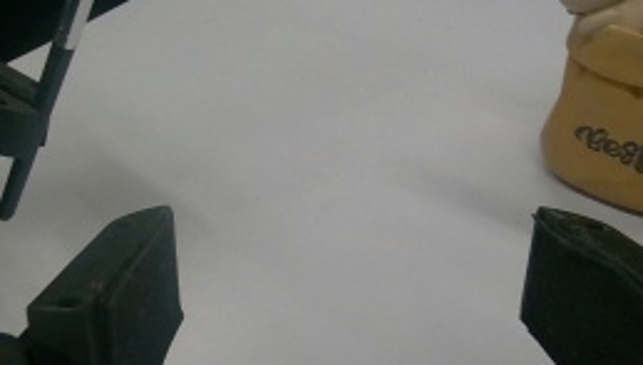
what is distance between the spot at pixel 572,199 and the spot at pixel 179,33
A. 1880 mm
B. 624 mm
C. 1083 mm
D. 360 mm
D
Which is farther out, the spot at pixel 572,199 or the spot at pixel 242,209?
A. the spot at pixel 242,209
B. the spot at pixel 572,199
A
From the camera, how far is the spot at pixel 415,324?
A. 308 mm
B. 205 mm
B
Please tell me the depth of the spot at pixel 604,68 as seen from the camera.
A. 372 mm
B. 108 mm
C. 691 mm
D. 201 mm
D
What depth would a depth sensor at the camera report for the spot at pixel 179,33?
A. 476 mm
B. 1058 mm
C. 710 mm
A
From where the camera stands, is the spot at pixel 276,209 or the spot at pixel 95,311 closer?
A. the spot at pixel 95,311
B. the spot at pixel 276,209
A
